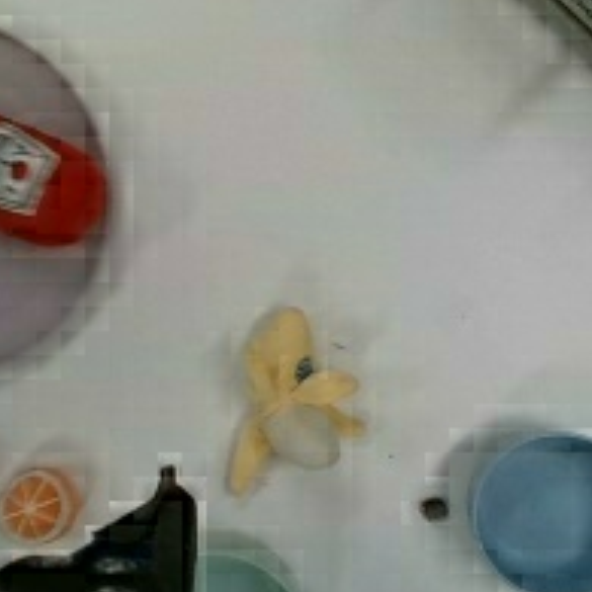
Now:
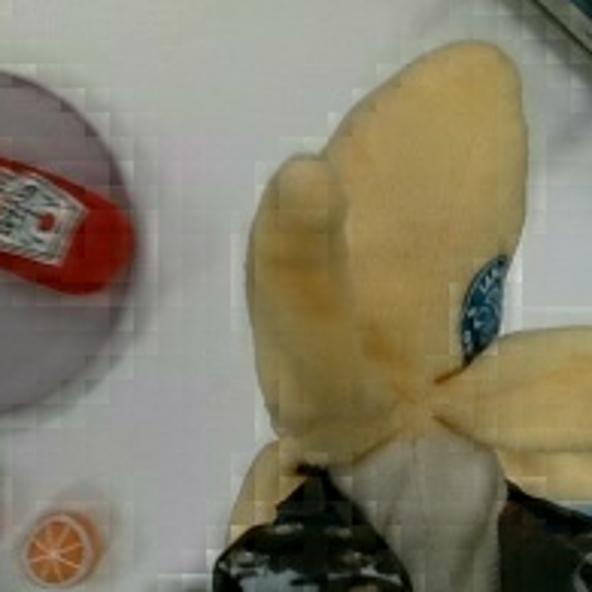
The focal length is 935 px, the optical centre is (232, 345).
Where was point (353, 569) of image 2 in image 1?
on the gripper
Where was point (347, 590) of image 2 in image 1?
on the gripper
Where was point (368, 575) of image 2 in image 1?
on the gripper
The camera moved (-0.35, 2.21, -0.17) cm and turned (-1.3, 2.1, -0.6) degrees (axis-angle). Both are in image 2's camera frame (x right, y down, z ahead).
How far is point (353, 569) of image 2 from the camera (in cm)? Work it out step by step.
In image 1: it moves with the camera, so can't triangulate
Depth: about 12.1 cm
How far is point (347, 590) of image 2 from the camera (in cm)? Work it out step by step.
In image 1: it moves with the camera, so can't triangulate
Depth: about 11.4 cm
